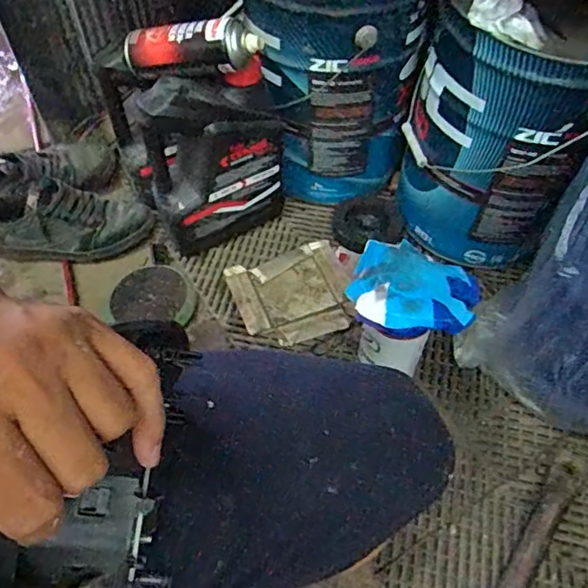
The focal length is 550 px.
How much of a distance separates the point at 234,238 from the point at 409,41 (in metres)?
0.408

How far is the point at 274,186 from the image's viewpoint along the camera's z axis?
889 millimetres

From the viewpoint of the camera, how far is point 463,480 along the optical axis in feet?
2.342

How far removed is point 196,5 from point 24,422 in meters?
0.801

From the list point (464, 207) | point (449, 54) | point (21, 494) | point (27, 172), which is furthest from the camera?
point (27, 172)

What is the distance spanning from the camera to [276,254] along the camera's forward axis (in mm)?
926

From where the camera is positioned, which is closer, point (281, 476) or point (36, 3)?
point (281, 476)

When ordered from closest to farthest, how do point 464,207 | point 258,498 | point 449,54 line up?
point 258,498 → point 449,54 → point 464,207

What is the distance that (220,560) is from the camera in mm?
379

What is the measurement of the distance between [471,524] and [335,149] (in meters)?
0.578

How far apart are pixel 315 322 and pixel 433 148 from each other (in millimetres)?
310

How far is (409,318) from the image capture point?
0.582m

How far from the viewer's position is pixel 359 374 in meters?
0.443

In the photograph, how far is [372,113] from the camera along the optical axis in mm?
845

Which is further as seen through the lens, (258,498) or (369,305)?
(369,305)

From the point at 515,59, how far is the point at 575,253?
22.6cm

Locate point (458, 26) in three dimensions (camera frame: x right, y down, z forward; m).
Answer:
(0.197, -0.320, 0.658)

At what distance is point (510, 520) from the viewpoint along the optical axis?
2.207 feet

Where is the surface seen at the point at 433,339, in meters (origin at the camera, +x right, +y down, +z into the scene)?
(0.205, 0.067, 0.805)

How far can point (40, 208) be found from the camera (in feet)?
2.891

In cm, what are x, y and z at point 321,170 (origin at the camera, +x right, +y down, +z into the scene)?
(4.7, -20.9, 92.5)

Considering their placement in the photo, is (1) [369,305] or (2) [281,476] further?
(1) [369,305]

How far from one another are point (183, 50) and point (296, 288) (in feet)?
1.239
